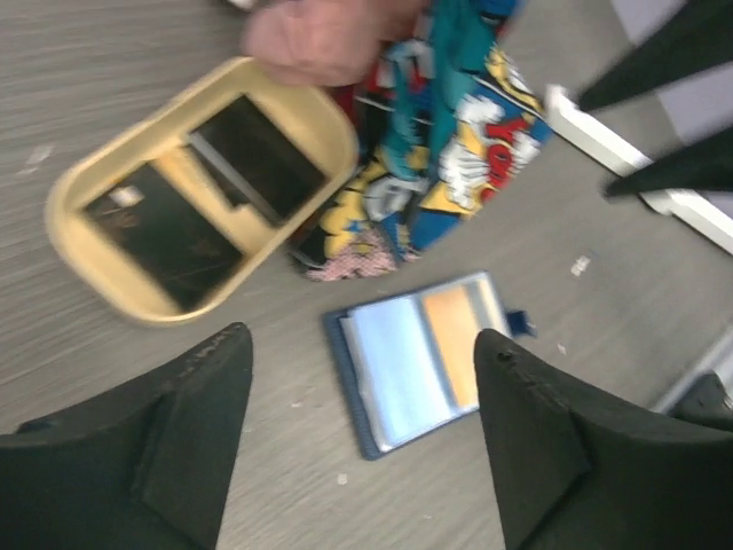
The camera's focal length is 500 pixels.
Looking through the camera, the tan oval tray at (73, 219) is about 28 cm away.
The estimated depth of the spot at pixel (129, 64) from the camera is 33 cm.
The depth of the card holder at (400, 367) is 35 cm.
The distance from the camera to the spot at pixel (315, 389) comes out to 33 cm.
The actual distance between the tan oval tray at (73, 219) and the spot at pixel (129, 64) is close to 12 cm.
